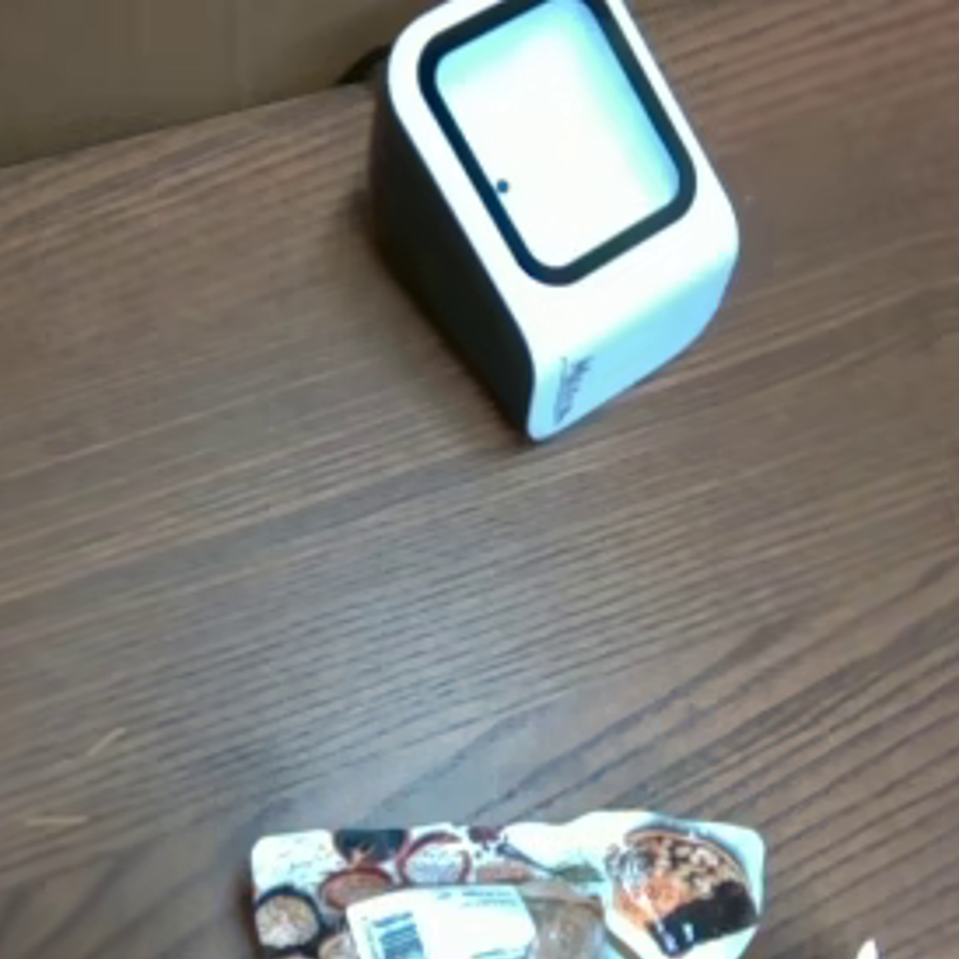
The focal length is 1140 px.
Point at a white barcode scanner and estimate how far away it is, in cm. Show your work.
Pixel: (558, 225)
Endpoints: (399, 273), (682, 119)
Size in pixels = √((682 − 399)² + (273 − 119)²) = 322 px
Real size ≈ 10.5 cm
Depth = focal length × real size / size in pixels = 1140 × 10.5 / 322 = 37.2 cm
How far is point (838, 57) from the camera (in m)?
0.470
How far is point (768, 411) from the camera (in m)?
0.421
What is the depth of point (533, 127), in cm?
34.9
